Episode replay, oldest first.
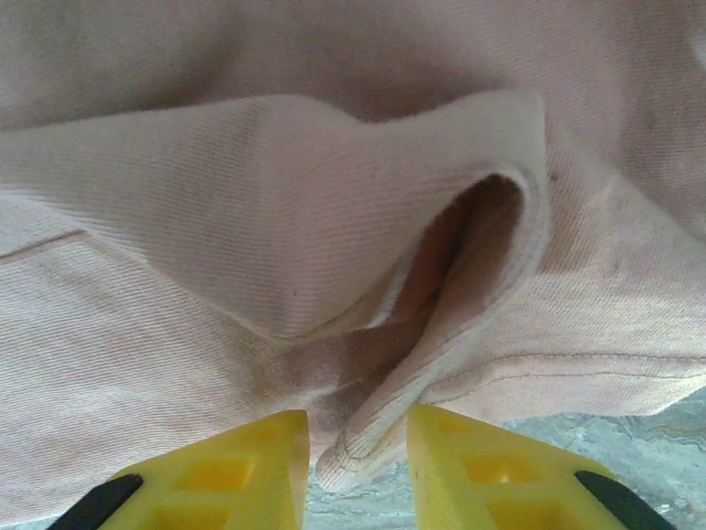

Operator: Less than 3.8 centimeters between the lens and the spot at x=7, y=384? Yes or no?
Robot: no
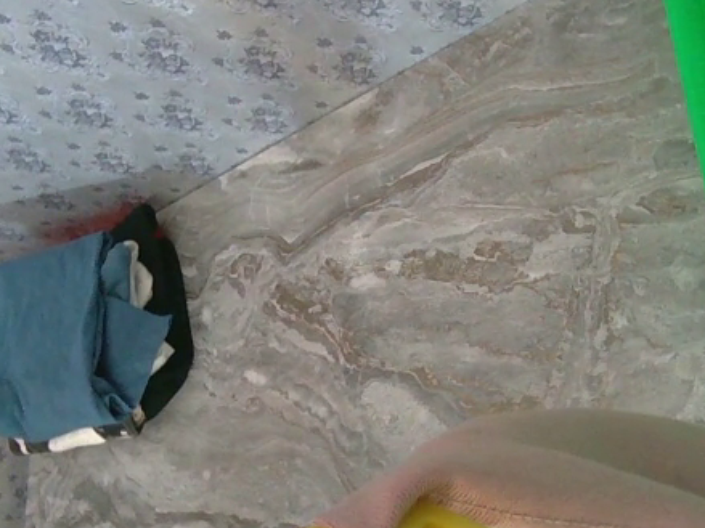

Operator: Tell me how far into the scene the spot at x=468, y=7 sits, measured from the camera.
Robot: That's 54.8 centimeters.
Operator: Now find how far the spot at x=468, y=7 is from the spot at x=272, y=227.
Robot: That's roughly 28.7 centimeters.
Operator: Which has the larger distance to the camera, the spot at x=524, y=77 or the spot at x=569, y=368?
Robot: Looks like the spot at x=524, y=77.
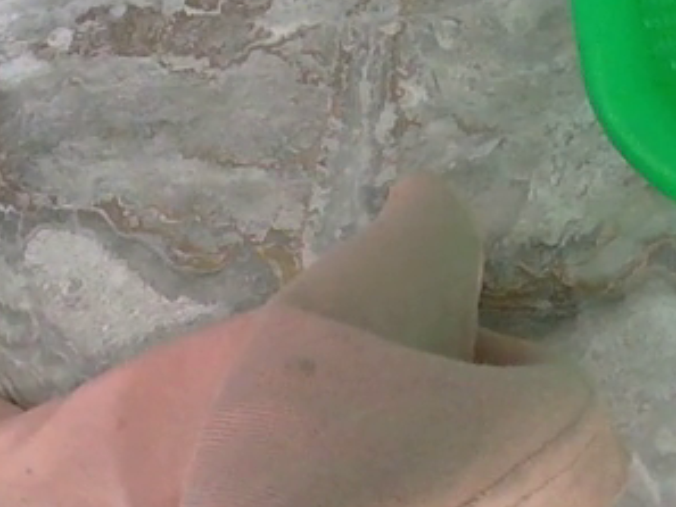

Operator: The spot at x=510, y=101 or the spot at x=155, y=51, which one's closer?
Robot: The spot at x=510, y=101 is nearer the lens.
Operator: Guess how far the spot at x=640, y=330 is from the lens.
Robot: It's about 34.2 centimeters away.
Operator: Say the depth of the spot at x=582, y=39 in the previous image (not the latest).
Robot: The spot at x=582, y=39 in the previous image (not the latest) sits about 50.2 centimeters away.
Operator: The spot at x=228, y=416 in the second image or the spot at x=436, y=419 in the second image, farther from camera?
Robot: The spot at x=228, y=416 in the second image is the more distant one.
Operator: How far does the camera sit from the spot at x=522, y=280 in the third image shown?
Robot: I'd say 36.1 centimeters.
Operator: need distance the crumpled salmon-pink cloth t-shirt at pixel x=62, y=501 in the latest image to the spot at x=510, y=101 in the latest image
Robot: 28.3 centimeters
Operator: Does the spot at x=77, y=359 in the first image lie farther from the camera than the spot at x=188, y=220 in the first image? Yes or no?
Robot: yes
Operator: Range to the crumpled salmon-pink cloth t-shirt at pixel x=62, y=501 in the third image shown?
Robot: The crumpled salmon-pink cloth t-shirt at pixel x=62, y=501 in the third image shown sits about 42.9 centimeters away.
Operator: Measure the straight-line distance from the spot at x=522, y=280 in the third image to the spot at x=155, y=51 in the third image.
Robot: It comes to 21.3 centimeters.
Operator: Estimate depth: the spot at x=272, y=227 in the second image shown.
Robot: Roughly 67.0 centimeters from the viewpoint.
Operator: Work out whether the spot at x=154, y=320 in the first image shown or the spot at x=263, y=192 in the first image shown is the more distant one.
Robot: It's the spot at x=154, y=320 in the first image shown.
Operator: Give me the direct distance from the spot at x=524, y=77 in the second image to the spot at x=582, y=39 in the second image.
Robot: The distance is about 5.3 centimeters.
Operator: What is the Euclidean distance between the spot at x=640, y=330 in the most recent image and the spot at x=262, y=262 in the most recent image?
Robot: I get 16.1 centimeters.
